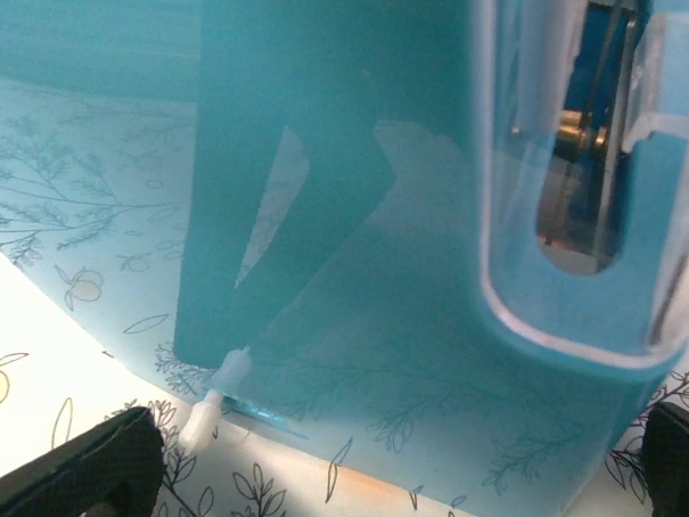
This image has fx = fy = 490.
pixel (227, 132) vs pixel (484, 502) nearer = pixel (227, 132)
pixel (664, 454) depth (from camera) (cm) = 8.1
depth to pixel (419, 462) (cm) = 8.1
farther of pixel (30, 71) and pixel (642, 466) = pixel (642, 466)
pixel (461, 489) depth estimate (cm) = 8.2
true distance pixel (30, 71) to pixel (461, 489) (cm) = 8.3
